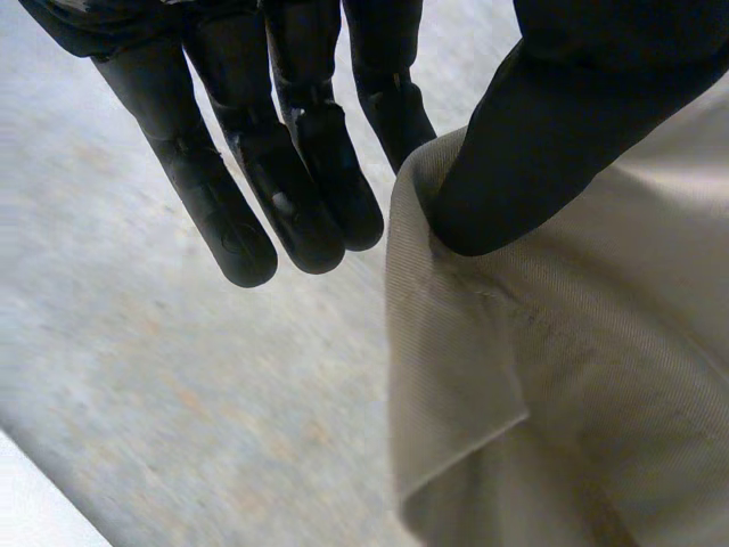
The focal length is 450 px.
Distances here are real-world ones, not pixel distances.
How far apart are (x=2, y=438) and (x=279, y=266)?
50.9cm

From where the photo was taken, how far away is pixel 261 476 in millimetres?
697

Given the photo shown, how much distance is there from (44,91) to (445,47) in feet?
2.54

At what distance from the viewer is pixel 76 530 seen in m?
0.65

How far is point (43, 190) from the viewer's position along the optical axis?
31.08 inches

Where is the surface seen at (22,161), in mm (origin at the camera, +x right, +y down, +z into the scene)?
(-621, -210, 801)

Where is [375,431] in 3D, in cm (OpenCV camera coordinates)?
(1.6, 24.9, 72.1)

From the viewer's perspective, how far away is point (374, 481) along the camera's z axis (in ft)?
2.31

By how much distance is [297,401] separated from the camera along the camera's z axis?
0.73 m

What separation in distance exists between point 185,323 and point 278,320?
156mm

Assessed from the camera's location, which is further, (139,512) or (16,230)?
(16,230)

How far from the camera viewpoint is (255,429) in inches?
28.08

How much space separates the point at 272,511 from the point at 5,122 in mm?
838

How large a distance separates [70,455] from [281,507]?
0.34 metres

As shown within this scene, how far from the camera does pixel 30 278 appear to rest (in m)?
0.75

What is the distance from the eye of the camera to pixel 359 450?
713 millimetres

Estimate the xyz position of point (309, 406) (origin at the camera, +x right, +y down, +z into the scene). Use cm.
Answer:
(-9.1, 20.9, 72.5)

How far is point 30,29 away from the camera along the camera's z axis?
864 mm

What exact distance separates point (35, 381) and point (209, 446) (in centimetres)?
30.4
